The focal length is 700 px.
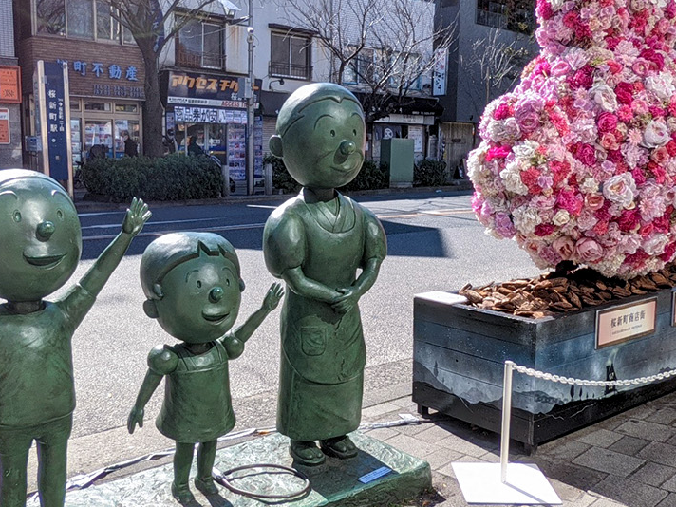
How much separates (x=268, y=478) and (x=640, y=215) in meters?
2.98

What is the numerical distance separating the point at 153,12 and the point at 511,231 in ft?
61.8

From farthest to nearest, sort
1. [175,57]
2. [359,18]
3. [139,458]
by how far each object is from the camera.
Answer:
[359,18], [175,57], [139,458]

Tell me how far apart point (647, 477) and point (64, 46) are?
20047mm

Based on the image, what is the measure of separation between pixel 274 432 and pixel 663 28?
3.88 meters

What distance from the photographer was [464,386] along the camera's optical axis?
172 inches

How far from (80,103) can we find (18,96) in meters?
1.82

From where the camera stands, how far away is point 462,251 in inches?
468

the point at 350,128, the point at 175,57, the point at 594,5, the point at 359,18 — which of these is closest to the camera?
the point at 350,128

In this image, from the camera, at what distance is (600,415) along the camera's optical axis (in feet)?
15.1

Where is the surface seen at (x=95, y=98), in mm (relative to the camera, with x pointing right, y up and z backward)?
(-7387, 4725, -20630)

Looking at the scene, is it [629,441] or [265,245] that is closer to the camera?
[265,245]

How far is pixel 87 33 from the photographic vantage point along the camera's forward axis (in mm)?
20540

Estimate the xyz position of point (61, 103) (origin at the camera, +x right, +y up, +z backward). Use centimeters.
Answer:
(-749, 404, -1824)

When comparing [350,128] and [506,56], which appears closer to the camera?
[350,128]

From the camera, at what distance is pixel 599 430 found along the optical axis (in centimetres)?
452

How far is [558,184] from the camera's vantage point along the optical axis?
4591 mm

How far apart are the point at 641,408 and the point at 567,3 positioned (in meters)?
2.77

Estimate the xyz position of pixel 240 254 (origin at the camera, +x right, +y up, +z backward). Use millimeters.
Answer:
(-1468, -19, -10388)

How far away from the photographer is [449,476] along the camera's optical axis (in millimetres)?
3809

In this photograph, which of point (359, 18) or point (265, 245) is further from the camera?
point (359, 18)

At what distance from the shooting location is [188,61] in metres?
23.1

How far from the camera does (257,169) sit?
2492cm
